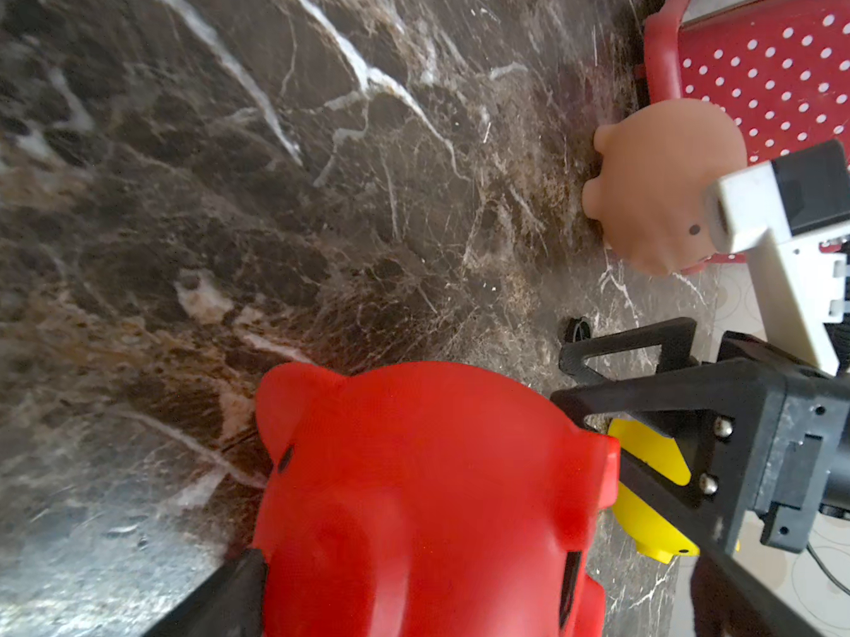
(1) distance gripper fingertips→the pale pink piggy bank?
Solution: 269 mm
